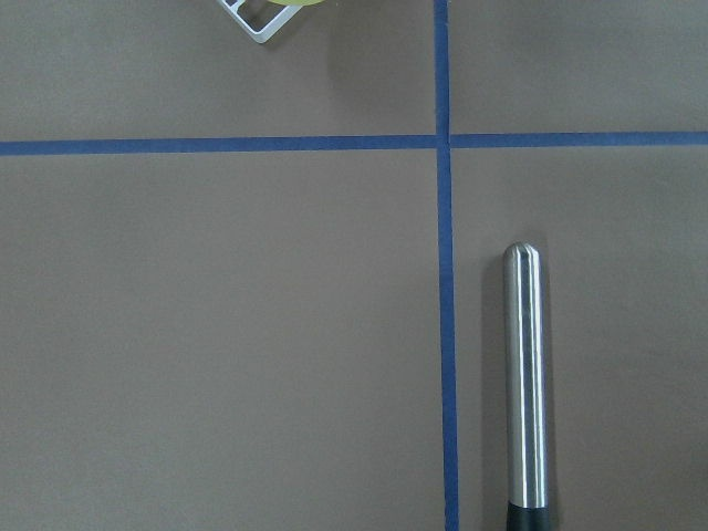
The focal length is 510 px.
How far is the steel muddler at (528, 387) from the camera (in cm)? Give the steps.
Actual size ~ 2.5 cm
Edge pixels: (507, 387), (545, 387)
Size in the image = 545 - 507 = 38 px
Depth = focal length * actual size / size in the image = 510 * 2.5 / 38 = 33.6 cm
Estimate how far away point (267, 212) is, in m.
0.363
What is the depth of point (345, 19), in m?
0.368
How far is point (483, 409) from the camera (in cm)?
35.9
